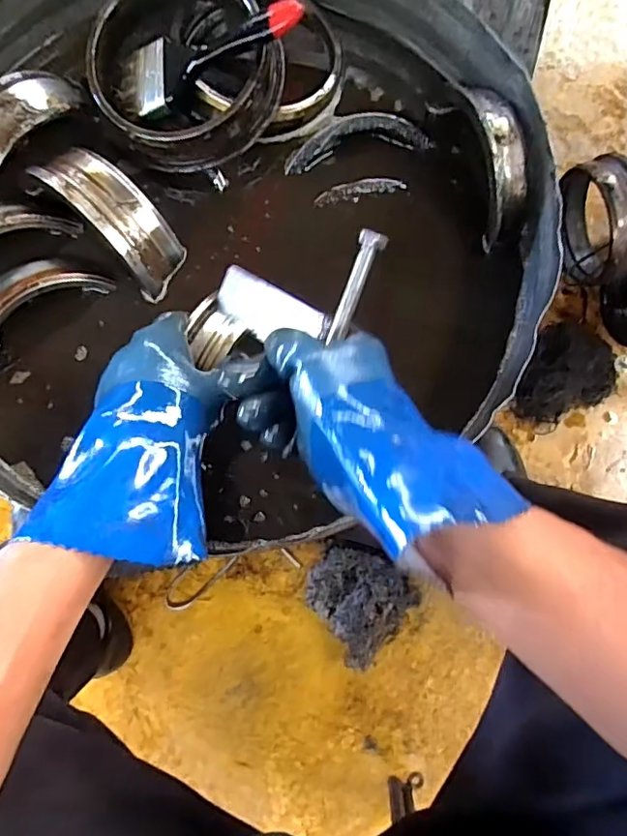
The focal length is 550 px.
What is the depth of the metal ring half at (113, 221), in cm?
49.0
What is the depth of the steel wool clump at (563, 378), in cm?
86.7
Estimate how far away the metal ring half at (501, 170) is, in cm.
49.8
